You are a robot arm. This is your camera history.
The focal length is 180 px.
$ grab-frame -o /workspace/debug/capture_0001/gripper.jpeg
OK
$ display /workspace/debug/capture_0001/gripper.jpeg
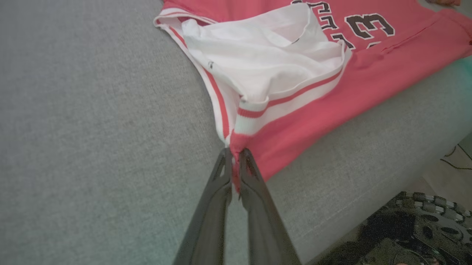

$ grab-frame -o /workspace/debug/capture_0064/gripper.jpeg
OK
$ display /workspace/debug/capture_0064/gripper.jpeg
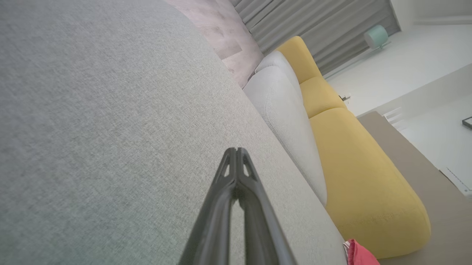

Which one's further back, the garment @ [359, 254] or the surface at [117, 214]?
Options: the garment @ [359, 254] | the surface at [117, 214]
the garment @ [359, 254]
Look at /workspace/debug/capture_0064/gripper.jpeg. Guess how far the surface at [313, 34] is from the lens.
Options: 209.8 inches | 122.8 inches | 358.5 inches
122.8 inches
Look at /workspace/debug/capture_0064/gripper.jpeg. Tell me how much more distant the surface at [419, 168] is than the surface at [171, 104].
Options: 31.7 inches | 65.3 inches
31.7 inches
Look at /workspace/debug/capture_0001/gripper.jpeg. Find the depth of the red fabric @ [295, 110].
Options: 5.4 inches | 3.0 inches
5.4 inches
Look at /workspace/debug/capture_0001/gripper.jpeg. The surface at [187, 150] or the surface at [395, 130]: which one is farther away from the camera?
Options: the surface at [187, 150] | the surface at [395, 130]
the surface at [395, 130]
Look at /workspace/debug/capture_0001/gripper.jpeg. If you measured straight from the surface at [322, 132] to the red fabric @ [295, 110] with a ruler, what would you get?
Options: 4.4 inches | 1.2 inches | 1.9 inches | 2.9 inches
1.2 inches
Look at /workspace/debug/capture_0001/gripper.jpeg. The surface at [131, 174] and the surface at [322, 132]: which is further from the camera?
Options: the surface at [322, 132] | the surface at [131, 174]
the surface at [322, 132]
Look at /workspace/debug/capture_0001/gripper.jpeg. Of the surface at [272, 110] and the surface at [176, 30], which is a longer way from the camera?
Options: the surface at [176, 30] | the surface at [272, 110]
the surface at [176, 30]
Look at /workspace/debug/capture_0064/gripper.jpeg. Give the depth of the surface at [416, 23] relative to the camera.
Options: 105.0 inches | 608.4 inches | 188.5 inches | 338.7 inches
105.0 inches
